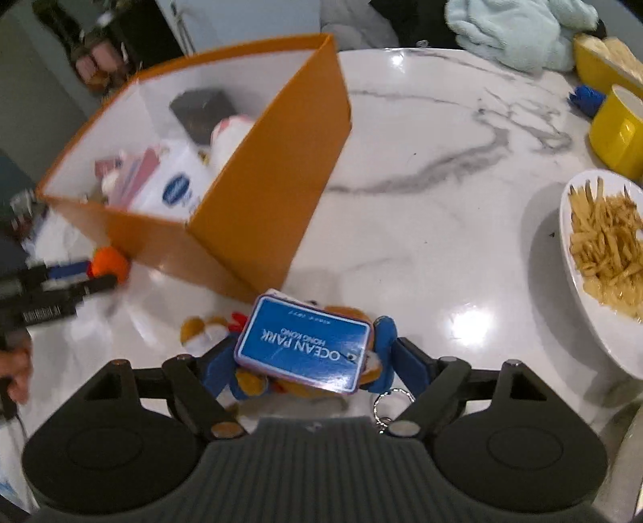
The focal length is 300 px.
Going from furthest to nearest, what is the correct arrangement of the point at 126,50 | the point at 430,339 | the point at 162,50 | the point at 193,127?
1. the point at 162,50
2. the point at 126,50
3. the point at 193,127
4. the point at 430,339

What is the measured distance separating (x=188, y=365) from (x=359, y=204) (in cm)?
20.3

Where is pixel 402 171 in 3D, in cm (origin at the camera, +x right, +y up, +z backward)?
(7.9, 9.3, -26.0)

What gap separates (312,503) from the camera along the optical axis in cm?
3.7

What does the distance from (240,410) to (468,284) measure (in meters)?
0.191

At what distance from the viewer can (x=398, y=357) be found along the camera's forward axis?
0.396 feet

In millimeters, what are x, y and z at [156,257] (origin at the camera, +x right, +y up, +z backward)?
(-125, 11, -213)

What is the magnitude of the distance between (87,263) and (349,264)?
28.2cm

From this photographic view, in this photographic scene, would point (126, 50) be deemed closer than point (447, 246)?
No

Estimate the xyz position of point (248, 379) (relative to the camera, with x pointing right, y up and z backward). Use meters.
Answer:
(-0.030, -0.046, -0.122)

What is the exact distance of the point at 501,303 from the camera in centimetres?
19.1

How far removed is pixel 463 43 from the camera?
0.357 meters

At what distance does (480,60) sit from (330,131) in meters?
0.334

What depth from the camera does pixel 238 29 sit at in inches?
50.97

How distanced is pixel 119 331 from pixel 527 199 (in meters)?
0.410

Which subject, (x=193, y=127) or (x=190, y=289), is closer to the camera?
(x=190, y=289)

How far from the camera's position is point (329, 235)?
0.808ft

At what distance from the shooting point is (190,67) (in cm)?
26.7

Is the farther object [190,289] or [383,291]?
[190,289]

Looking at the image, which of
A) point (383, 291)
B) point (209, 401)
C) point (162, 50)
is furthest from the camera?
point (162, 50)

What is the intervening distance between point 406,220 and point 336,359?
0.523 ft

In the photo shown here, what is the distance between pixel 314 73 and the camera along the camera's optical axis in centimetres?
19.0

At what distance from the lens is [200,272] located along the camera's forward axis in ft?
0.646
